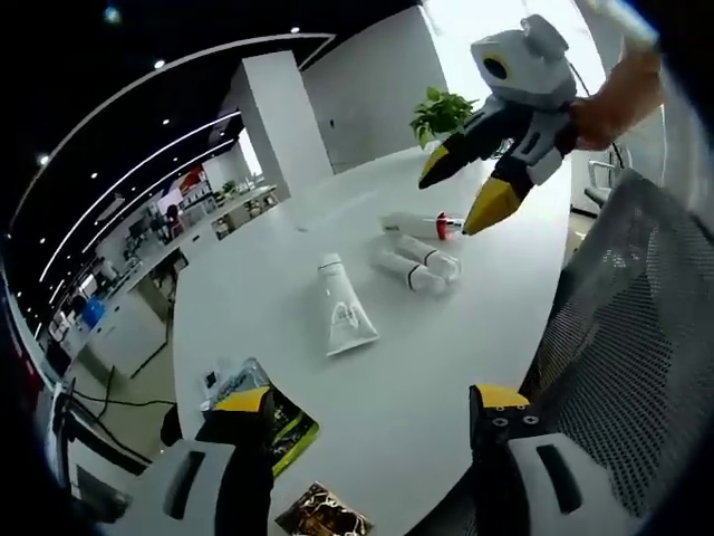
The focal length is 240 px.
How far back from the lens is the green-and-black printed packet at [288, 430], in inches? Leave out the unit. 7.4
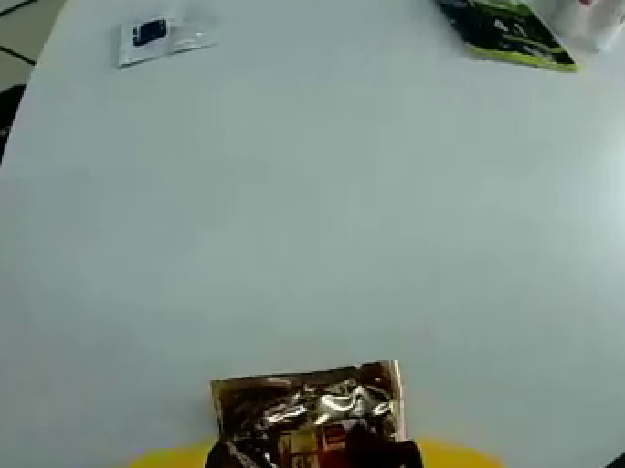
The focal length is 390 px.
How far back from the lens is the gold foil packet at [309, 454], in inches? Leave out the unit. 4.2
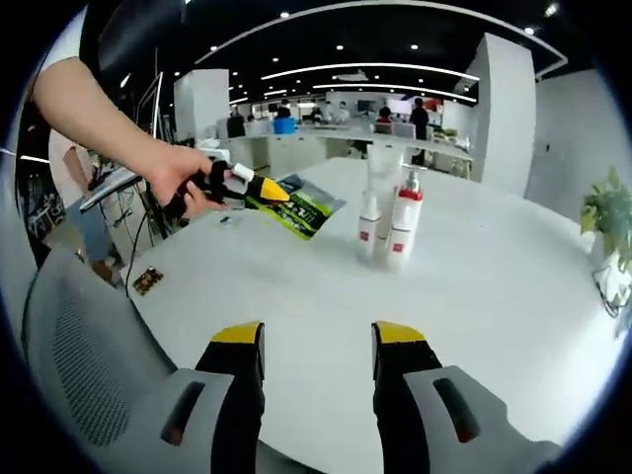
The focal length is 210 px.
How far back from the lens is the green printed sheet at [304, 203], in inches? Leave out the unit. 12.4
